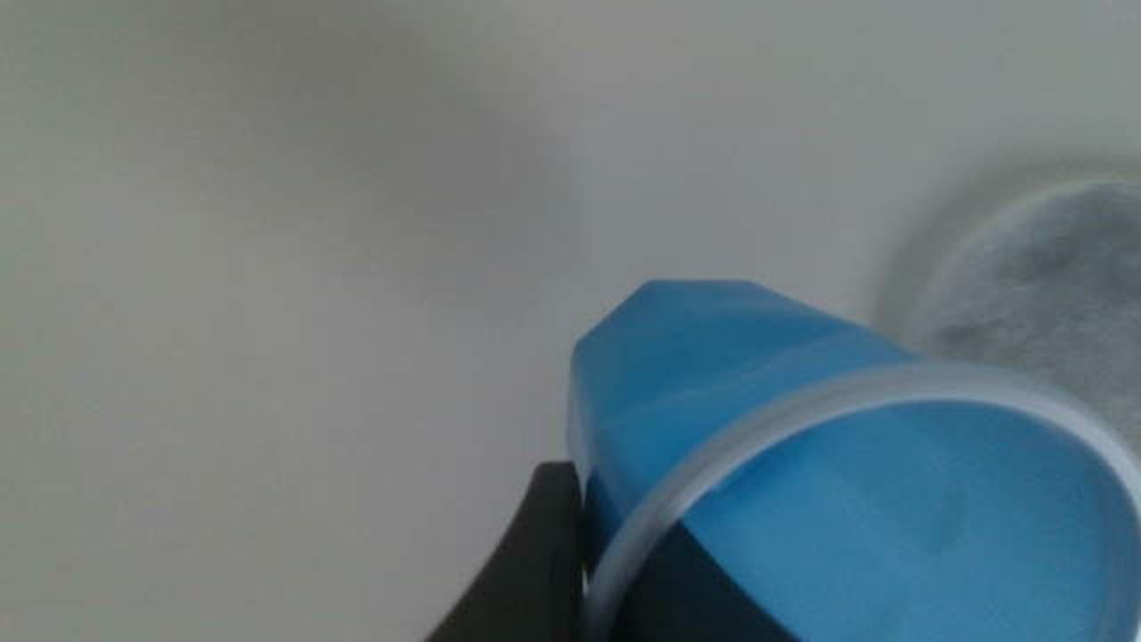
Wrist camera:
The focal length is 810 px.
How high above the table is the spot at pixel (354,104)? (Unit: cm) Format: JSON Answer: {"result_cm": 0.0}
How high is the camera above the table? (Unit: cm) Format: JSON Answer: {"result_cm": 18.8}
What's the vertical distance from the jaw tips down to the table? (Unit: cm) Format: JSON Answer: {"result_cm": 8.1}
